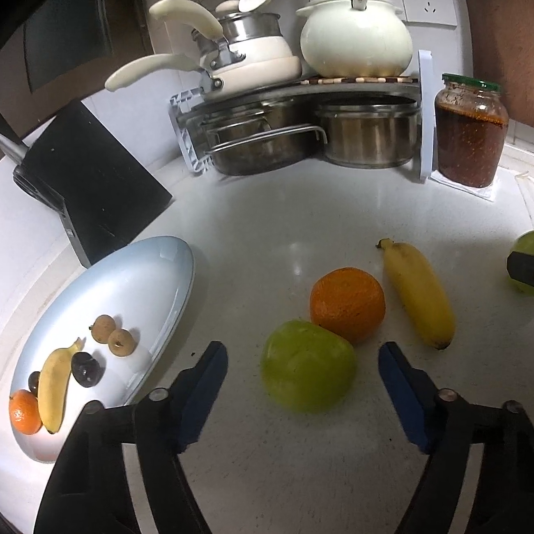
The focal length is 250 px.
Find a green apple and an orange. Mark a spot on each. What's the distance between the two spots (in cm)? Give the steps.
Green apple: at (307, 365), depth: about 10.3 cm
Orange: at (347, 304), depth: about 13.5 cm
Offset in the image plane: about 3.2 cm
Depth offset = 13.5 - 10.3 = 3.2 cm
Distance = sqrt(offset in the image plane^2 + depth offset^2) = sqrt(3.2^2 + 3.2^2) = 4.5 cm
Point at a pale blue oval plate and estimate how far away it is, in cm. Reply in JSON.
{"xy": [141, 271], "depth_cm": 23.2}
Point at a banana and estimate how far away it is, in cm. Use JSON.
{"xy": [420, 293], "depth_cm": 14.1}
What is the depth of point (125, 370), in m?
0.15
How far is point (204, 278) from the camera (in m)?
0.22
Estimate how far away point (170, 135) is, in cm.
38.3
